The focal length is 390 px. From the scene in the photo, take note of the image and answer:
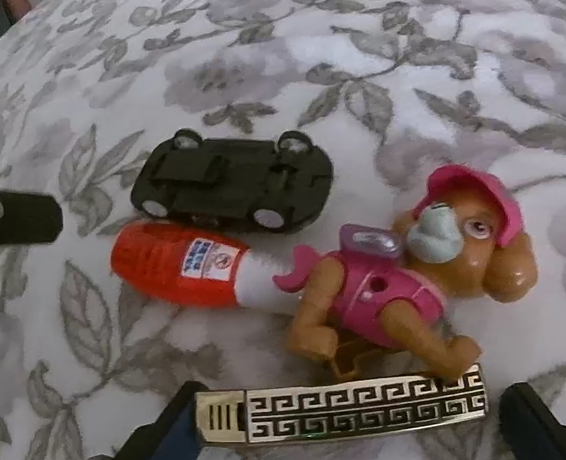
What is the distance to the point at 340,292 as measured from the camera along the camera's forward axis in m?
0.097

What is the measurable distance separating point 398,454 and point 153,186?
12.3 cm

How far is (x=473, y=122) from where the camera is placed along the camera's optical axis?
15.3cm

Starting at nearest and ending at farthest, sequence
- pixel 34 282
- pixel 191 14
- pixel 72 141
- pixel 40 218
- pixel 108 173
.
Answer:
pixel 40 218 < pixel 34 282 < pixel 108 173 < pixel 72 141 < pixel 191 14

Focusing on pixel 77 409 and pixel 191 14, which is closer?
pixel 77 409

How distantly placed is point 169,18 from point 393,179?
9.45 inches

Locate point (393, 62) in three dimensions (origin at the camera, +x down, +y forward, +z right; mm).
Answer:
(-89, 183, 53)

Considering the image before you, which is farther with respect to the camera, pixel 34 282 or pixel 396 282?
pixel 34 282

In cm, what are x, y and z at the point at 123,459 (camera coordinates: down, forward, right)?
(4.8, 7.0, -3.8)

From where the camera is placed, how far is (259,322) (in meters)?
0.129

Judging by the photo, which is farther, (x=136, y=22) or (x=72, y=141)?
(x=136, y=22)

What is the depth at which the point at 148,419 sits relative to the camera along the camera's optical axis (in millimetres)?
120

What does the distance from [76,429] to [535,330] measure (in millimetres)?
174

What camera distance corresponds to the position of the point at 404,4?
0.711ft

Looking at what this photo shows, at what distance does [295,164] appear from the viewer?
5.17 inches

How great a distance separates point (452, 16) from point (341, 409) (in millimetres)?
230

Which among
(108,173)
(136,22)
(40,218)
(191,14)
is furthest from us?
(136,22)

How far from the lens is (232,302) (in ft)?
0.404

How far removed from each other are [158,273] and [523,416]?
0.120 m

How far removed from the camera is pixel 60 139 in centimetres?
21.6

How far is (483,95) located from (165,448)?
18.8 cm

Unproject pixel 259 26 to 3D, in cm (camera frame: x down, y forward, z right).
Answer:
(-13.1, 22.7, -2.0)

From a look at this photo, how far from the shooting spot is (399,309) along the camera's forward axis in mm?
91
